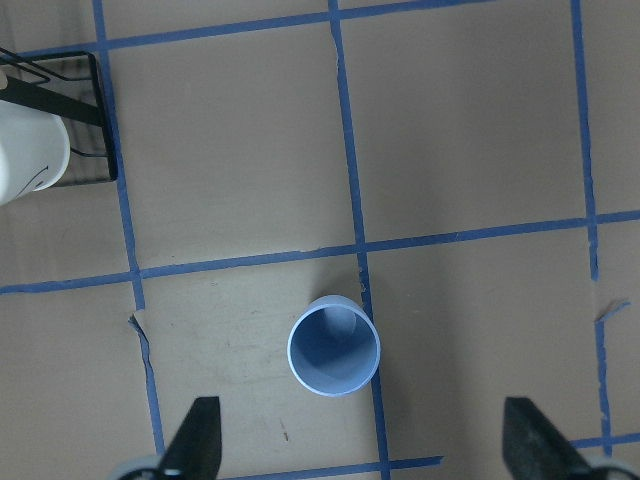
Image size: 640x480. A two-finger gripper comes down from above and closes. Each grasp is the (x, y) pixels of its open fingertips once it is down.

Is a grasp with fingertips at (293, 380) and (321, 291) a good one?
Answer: Yes

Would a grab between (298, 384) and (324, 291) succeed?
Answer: Yes

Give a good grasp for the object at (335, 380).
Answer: [[283, 344], [384, 343]]

